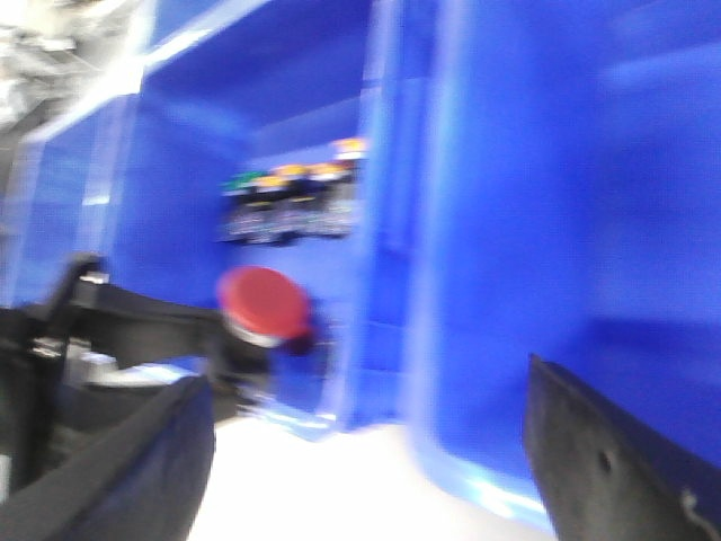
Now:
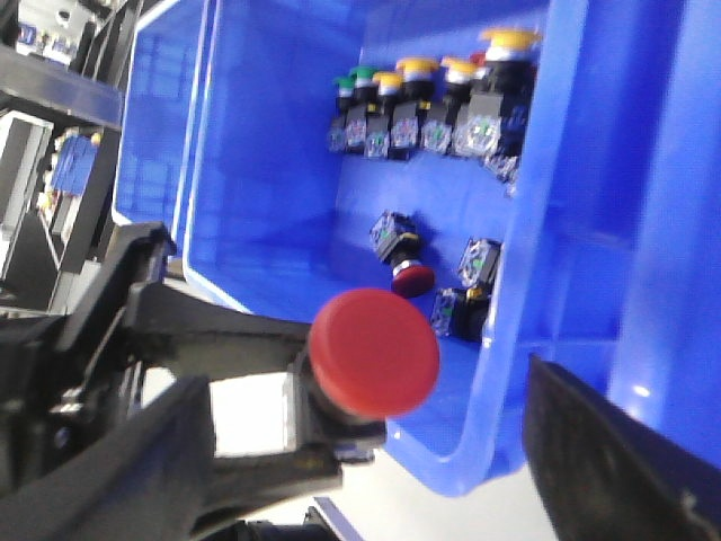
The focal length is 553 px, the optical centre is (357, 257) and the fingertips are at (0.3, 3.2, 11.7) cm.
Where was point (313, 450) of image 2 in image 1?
[224, 380]
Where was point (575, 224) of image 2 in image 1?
[393, 243]
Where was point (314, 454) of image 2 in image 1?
[225, 382]
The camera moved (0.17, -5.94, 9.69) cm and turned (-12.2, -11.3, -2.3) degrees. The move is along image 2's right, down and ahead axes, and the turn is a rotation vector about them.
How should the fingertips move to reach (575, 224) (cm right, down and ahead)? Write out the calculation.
Same point in image 1: (393, 243)
Lens distortion: small
Corrected for the turn = (393, 243) rotated by (12.2, 11.3, 2.3) degrees = (512, 124)
Parallax in y = 124 - 224 = -100 px
Pixels from centre = 124 - 257 = -133 px
Depth = (focal length × move down - pixels from centre × move ahead) / parallax = (553 × (-5.94) - (-133) × 9.69) / (-100) = (-3284.82 - (-1288.77)) / (-100) = -1996.05 / (-100) = 20.0 cm
Right of the camera = (x - centre x) × depth / focal length = (575 - 357) × 20.0 / 553 = 7.9 cm
Down from the camera = (y - centre y) × depth / focal length = (224 - 257) × 20.0 / 553 = -1.2 cm
From the fingertips = (right, down, depth) - fingertips = (7.9, -1.2, 20.0) - (0.3, 3.2, 11.7) = (7.6, -4.4, 8.3) cm
Would closing now pinch that exact spot? no
